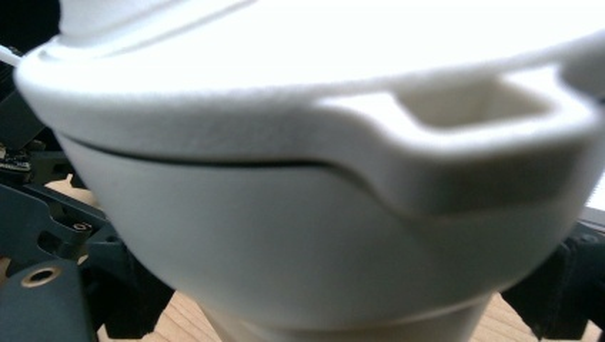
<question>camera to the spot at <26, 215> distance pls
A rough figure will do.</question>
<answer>14 cm</answer>
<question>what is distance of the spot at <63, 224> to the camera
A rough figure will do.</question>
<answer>14 cm</answer>
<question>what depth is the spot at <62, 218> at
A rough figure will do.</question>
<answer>15 cm</answer>
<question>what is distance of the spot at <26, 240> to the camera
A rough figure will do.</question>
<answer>14 cm</answer>
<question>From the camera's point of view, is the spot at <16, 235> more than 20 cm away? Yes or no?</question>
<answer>no</answer>
